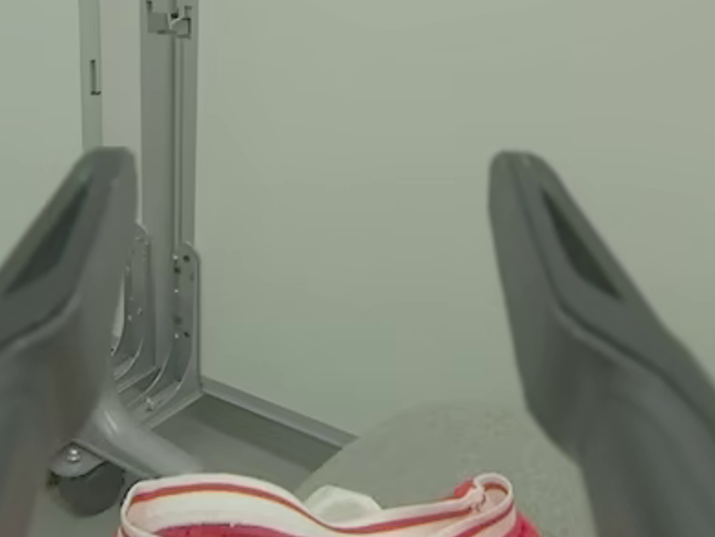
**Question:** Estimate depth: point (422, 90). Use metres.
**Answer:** It's 0.818 metres away.

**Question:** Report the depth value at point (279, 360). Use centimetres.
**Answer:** The camera is 101.3 centimetres from point (279, 360).

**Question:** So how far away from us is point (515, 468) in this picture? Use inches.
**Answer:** Around 18.8 inches.

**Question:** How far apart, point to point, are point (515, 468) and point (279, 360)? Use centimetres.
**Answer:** ~55.9 centimetres

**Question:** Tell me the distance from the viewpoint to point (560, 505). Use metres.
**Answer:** 0.447 metres, roughly.

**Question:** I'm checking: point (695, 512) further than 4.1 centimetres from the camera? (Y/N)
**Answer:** Y

